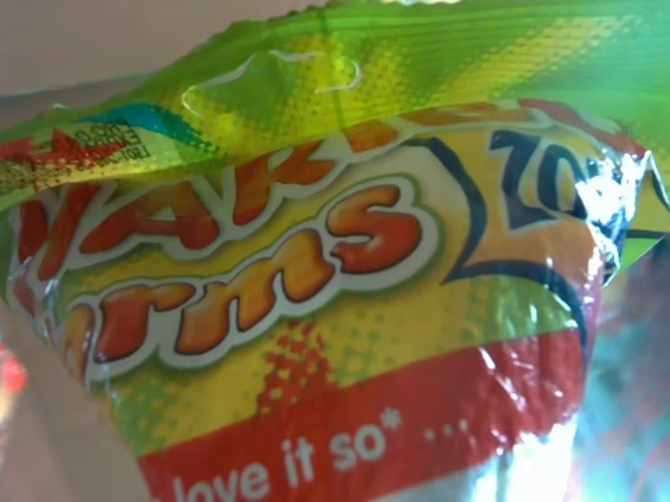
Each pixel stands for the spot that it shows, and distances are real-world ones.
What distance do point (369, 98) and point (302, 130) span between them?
0.015m

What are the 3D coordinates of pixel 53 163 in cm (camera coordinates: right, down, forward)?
(-5.1, -1.6, 8.3)

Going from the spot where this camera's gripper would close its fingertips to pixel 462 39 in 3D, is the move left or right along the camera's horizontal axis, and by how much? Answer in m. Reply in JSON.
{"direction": "right", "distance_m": 0.023}

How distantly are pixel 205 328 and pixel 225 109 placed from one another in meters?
0.043

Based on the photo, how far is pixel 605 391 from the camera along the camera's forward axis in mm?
1145

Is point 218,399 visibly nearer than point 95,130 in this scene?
Yes

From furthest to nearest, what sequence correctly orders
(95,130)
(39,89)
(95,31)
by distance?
(39,89)
(95,31)
(95,130)

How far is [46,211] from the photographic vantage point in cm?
8.3

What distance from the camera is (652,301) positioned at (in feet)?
3.906

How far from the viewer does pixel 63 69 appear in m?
0.707

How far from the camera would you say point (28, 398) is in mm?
791

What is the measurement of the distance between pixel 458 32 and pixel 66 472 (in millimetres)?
1007

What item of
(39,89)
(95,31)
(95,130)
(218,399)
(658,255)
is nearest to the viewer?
(218,399)

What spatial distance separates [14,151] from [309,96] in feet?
0.176

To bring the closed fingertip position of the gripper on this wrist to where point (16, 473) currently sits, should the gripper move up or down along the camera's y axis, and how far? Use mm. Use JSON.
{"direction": "down", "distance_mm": 299}

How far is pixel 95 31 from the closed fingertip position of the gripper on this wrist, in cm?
72.2

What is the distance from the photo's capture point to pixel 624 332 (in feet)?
3.862

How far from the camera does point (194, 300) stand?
0.069 metres

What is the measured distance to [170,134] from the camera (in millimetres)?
86

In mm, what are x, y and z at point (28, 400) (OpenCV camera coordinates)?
(-530, 260, 787)

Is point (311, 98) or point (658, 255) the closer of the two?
point (311, 98)

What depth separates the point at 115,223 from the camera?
0.267ft

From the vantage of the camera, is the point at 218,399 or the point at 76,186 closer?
the point at 218,399

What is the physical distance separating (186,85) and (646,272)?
4.668ft

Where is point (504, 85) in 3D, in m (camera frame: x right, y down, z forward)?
(0.034, -0.033, 0.091)

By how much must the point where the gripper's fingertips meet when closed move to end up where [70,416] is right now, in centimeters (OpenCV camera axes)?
(-48.1, 26.6, 73.0)

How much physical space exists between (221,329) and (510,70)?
7.4cm
